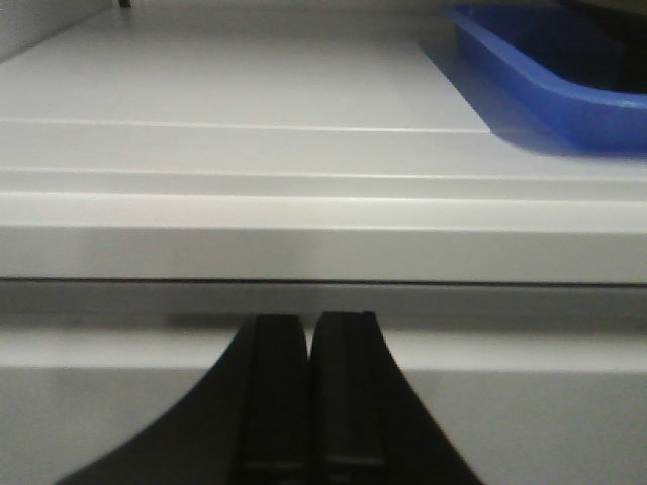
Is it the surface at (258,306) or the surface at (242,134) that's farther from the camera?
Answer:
the surface at (242,134)
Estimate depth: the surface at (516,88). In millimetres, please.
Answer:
about 264 mm
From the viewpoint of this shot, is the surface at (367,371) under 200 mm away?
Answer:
yes
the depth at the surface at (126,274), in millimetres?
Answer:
about 185 mm
